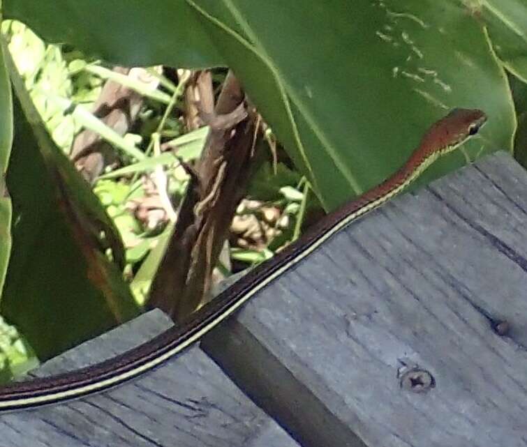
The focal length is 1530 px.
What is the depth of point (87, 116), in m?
0.728
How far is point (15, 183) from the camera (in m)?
0.515
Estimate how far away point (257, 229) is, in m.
0.781
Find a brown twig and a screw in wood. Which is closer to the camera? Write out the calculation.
Brown twig: pixel (206, 206), depth ≈ 57.7 cm
Screw in wood: pixel (417, 381), depth ≈ 35.7 cm
Depths: 35.7 < 57.7
Closer to the camera: screw in wood
